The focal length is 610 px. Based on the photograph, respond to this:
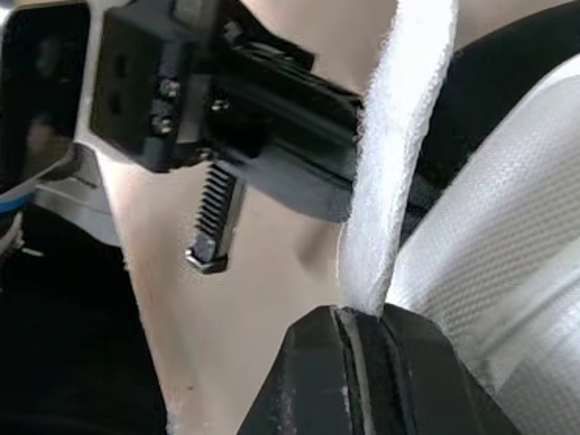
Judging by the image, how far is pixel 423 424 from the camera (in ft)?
0.197

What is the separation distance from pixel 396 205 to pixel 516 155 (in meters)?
0.022

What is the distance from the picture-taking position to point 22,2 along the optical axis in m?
0.121

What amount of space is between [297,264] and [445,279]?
0.479 ft

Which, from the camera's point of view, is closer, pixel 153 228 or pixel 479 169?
pixel 479 169

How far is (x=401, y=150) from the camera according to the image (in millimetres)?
100

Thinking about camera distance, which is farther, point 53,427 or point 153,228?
point 53,427

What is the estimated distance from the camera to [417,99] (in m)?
0.099

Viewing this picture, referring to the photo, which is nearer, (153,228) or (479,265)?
(479,265)

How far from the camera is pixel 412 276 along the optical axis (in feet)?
0.338

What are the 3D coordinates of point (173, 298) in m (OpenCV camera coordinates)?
(-0.060, 0.042, 0.314)

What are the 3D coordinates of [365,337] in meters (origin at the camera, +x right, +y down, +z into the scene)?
(0.010, 0.015, 0.076)

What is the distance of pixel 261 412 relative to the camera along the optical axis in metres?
0.067

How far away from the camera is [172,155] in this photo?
16.2 cm

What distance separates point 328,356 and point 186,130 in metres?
0.104

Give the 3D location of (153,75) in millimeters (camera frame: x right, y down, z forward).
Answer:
(-34, -35, 153)

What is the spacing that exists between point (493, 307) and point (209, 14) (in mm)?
105

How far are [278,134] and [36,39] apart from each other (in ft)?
0.192

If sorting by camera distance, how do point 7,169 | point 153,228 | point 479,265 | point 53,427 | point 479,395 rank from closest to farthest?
point 479,395 < point 479,265 < point 7,169 < point 153,228 < point 53,427

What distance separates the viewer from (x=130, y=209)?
0.379 meters

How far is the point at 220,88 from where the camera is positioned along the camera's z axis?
0.162 m

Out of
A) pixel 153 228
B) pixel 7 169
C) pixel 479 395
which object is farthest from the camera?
pixel 153 228

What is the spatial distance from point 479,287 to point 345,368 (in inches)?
1.29
